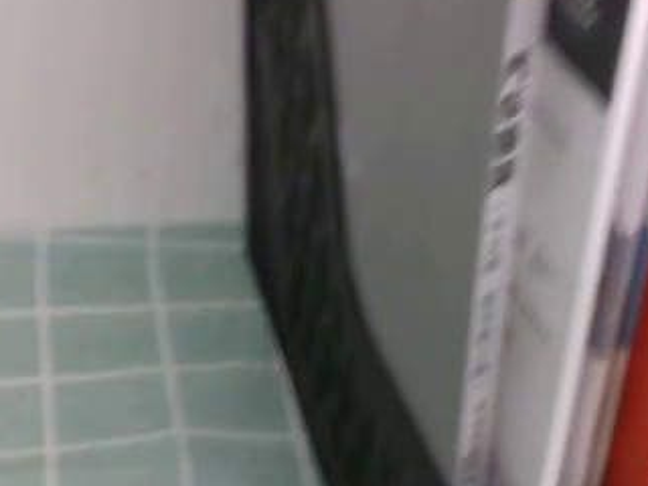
Please tell me the depth of the point at (x=43, y=45) as seen from the camera. [inches]
The depth of the point at (x=43, y=45) is 20.7 inches.
Give me the range from the camera to the point at (x=341, y=94). [inches]
The point at (x=341, y=94) has a depth from the camera of 15.2 inches.
Compare the point at (x=428, y=484) with the point at (x=183, y=294): which one is closer to the camera?
Checking the point at (x=428, y=484) against the point at (x=183, y=294), the one with less depth is the point at (x=428, y=484).
Between the point at (x=424, y=205) and the point at (x=280, y=189), which is nearer the lens?
Out of the point at (x=280, y=189) and the point at (x=424, y=205), closest to the camera is the point at (x=424, y=205).
